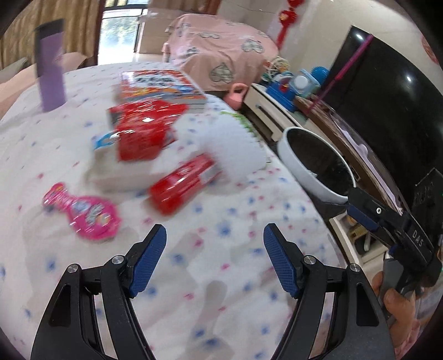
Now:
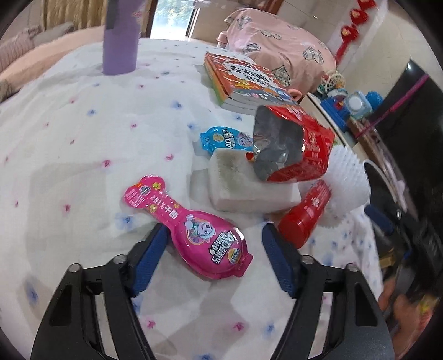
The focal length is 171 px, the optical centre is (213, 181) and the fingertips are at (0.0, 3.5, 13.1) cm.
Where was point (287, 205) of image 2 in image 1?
[154, 178]
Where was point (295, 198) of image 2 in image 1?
[157, 171]
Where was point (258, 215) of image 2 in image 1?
[137, 191]
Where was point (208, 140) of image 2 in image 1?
[99, 145]
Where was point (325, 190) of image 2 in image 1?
[202, 160]
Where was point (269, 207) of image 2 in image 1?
[139, 182]
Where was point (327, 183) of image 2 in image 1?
[207, 154]
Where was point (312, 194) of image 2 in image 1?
[185, 165]
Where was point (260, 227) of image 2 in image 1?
[136, 200]
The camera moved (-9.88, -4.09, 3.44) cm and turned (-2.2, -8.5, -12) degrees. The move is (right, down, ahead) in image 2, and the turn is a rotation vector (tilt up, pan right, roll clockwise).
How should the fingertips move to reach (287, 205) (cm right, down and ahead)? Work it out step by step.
Match in image 1: (154, 178)
Lens distortion: too large to triangulate
Depth by eye ≈ 13.8 cm
Right of the camera ≈ 6.4 cm
Down from the camera ≈ 2.1 cm
Offset = (right, down, depth) − fingertips = (6.4, 2.1, 13.8) − (0.0, 3.5, 13.1) = (6.4, -1.4, 0.7) cm
Between the fingers? no
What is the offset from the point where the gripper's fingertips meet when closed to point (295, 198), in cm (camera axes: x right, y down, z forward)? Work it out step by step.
Match in image 1: (157, 171)
Lens distortion: too large to triangulate
Depth by eye ≈ 13.8 cm
Right of the camera ≈ 7.2 cm
Down from the camera ≈ 1.5 cm
Offset = (right, down, depth) − fingertips = (7.2, 1.5, 13.8) − (0.0, 3.5, 13.1) = (7.2, -2.0, 0.7) cm
Between the fingers? no
